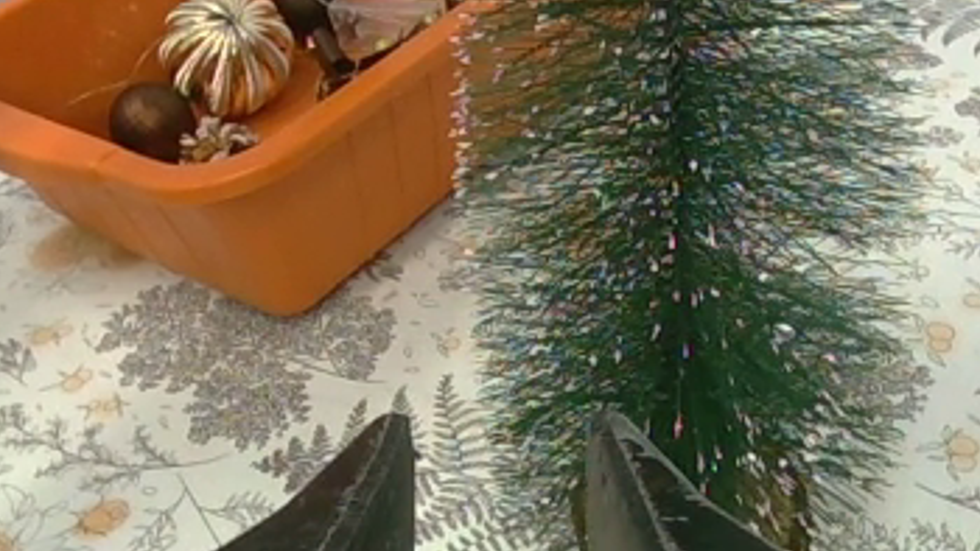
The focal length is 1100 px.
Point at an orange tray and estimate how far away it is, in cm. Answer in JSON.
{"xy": [273, 225], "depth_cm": 45.3}
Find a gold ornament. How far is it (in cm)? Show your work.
Pixel: (228, 43)
Edge pixels: (174, 84), (278, 18)
Apparent span = sqrt((278 - 174)^2 + (84 - 18)^2) = 123 px
Real span: about 7.0 cm
Distance from the camera = focal length * real span / apparent span = 1100 * 7.0 / 123 = 62.6 cm
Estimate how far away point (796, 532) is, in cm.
31.9
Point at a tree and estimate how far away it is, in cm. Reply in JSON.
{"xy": [690, 146], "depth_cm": 28.3}
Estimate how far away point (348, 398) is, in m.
0.470
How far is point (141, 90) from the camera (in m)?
0.610
